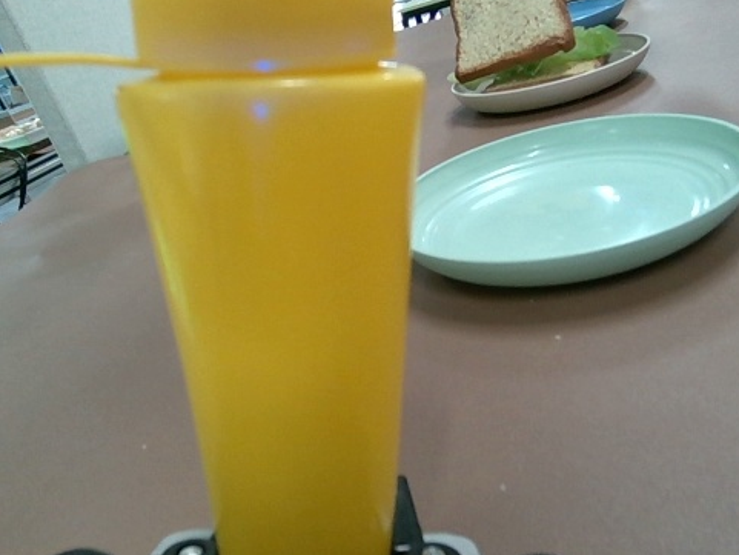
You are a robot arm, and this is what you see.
<question>What's the depth of the bottle @ (x=283, y=306) in this frame? (in cm)</question>
<answer>7.6</answer>
<question>From this vantage point, how far off is point (x=162, y=461)? (in cm)</question>
<answer>25.4</answer>
<question>Quick one: depth of point (x=291, y=60)? (in cm)</question>
<answer>6.9</answer>
<question>What's the distance to point (x=357, y=99) from the camera position? (in cm)</question>
<answer>7.0</answer>
<question>Tell me how far into the scene point (x=635, y=431) sits, measured from the camera. (in cm)</question>
<answer>19.5</answer>
<question>In this image, is point (x=320, y=480) over 5cm away from the camera? True or false?</question>
<answer>True</answer>
<question>I want to know how far point (x=66, y=160) is from the camera. (in cm)</question>
<answer>110.8</answer>
<question>Distance between point (x=587, y=455) and the bottle @ (x=283, y=306) please
(in cm)</question>
<answer>15.2</answer>
